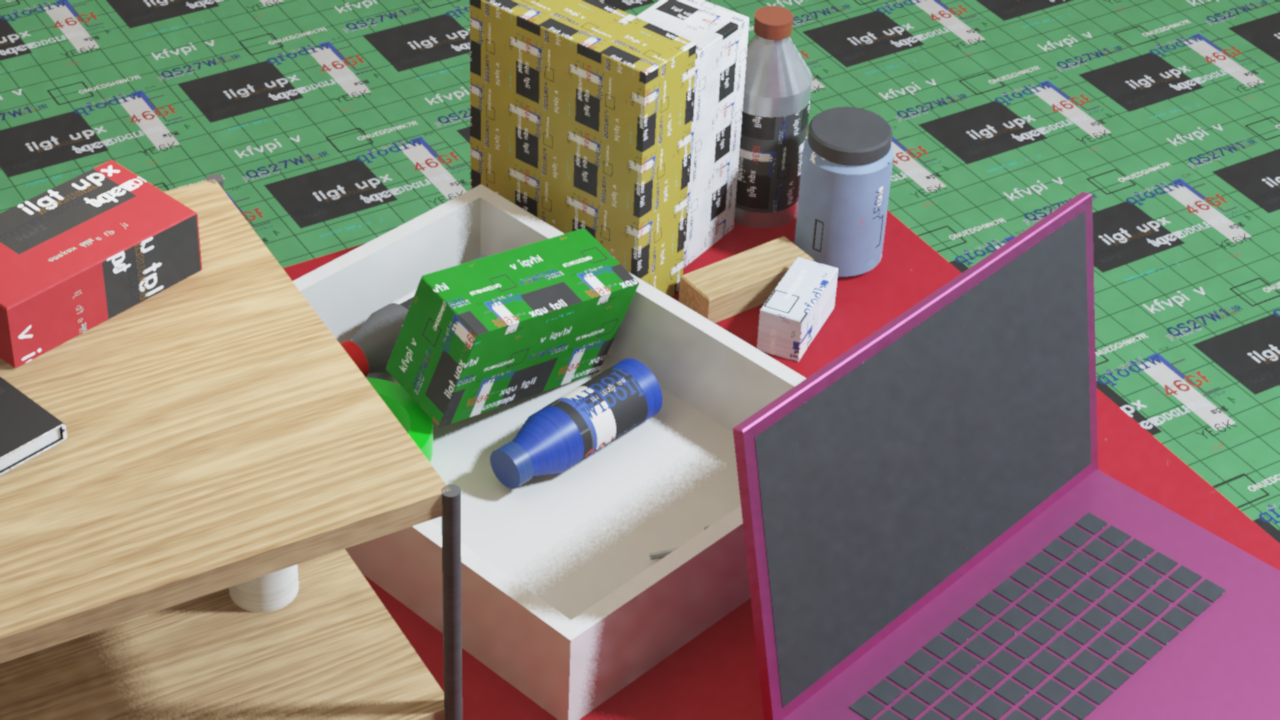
The box @ [586, 124] appears at a camera distance of 1.83 m.
Measured in 3D, the distance from pixel [338, 563] to the box @ [586, 124] is 0.51 m.
The bottle @ [772, 123] is at a depth of 1.94 m.
In this image, the depth of the block @ [738, 280] is roughly 1.90 m.
Straight-line distance, the bottle @ [772, 123] to the block @ [738, 280]: 0.13 m.
In this image, the depth of pixel [528, 409] is roughly 1.81 m.
The estimated depth of pixel [338, 563] from the camera is 1.43 m.
